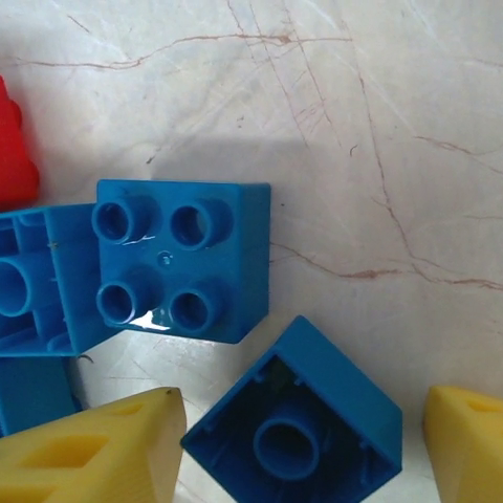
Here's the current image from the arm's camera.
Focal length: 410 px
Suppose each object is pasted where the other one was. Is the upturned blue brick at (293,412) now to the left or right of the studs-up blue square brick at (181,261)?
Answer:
Left.
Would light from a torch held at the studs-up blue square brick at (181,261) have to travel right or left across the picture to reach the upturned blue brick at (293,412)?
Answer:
Right.
